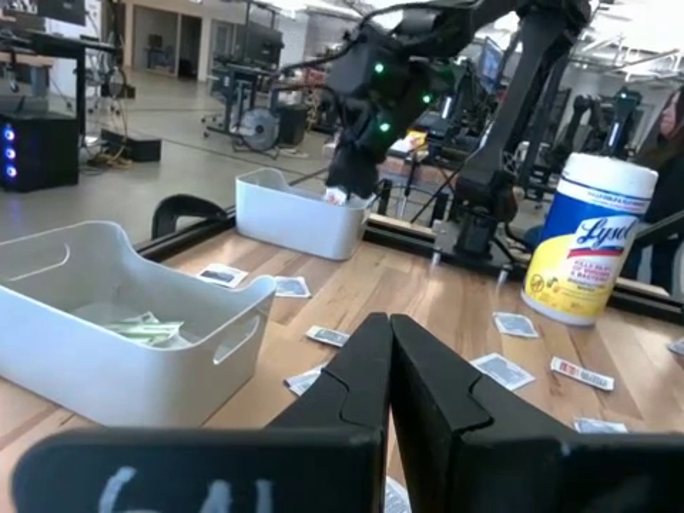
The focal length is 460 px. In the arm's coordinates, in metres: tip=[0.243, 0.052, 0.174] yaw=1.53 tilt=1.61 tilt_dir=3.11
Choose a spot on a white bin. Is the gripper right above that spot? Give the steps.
White bin: at (50, 278)
Spot straight below the gripper: below the image
Gap right in the image ≈ -0.245 m
Gap up in the image ≈ 0.262 m
Image right, in the arm's axes = (cos(yaw), sin(yaw)) = (cos(1.53), sin(1.53)) = (0.041, 0.999)
Image up, in the arm's axes = (-sin(yaw), cos(yaw)) = (-0.999, 0.041)
Move = gap right × image right + gap up × image up = -0.245 × (0.041, 0.999) + 0.262 × (-0.999, 0.041) = (-0.272, -0.234) m
Goal = tip + move = (0.243, 0.052) + (-0.272, -0.234) = (-0.029, -0.182) m
Distance to move = √((-0.272)² + (-0.234)²) = 0.359 m
Lined up (within 0.02 m)? 0.359 ≥ 0.02, so no
